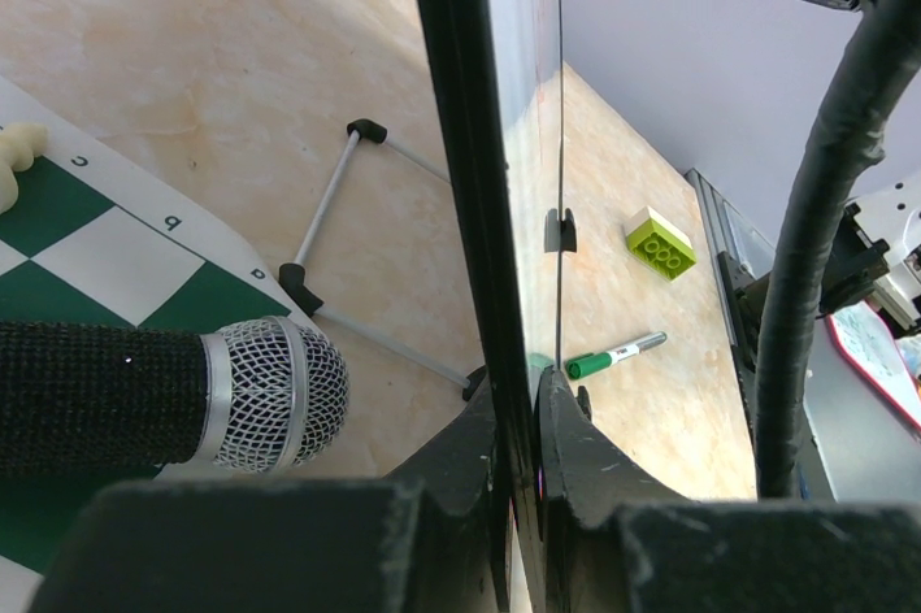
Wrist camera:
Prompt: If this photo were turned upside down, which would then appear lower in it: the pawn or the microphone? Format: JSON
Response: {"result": "the pawn"}

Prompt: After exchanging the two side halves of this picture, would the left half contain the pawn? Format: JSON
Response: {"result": "no"}

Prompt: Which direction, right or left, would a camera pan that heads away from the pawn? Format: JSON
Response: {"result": "right"}

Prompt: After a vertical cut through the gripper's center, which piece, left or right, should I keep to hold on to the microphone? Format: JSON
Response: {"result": "left"}

